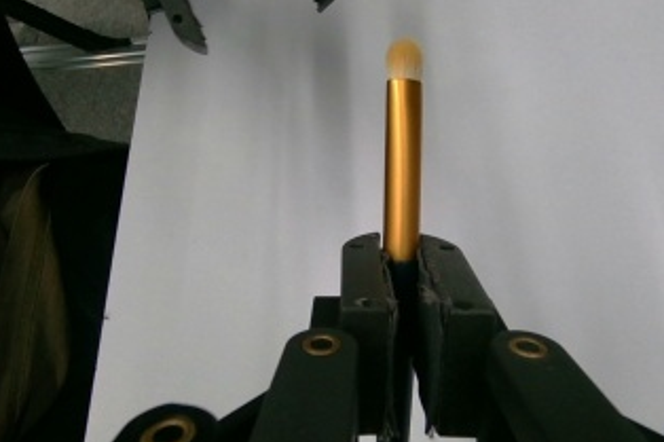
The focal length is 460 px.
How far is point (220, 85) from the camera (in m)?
0.296
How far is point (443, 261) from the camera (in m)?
0.092
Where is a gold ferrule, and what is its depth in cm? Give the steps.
Position in the image: (404, 89)
Opposite edges: (400, 261), (405, 79)
Span in the image = √((405 − 400)² + (261 − 79)²) = 182 px
Physical span ≈ 3.7 cm
Distance from the camera = focal length × physical span ÷ span in the image = 460 × 3.7 ÷ 182 = 9.4 cm
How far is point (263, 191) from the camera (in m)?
0.261
